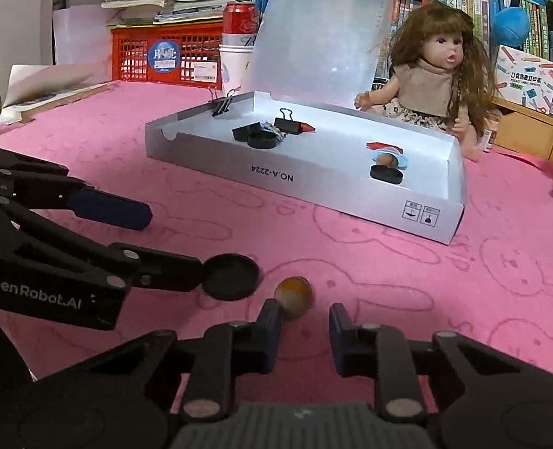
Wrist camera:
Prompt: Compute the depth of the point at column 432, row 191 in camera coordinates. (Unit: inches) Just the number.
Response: 12.6

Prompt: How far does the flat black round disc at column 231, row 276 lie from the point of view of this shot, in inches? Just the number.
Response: 7.6

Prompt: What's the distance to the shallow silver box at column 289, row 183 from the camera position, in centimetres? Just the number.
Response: 27.7

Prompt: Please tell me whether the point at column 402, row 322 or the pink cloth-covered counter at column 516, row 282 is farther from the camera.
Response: pink cloth-covered counter at column 516, row 282

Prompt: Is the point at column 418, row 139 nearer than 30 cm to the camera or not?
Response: nope

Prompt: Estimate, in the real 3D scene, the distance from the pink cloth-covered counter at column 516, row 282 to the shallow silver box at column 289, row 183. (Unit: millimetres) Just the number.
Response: 196

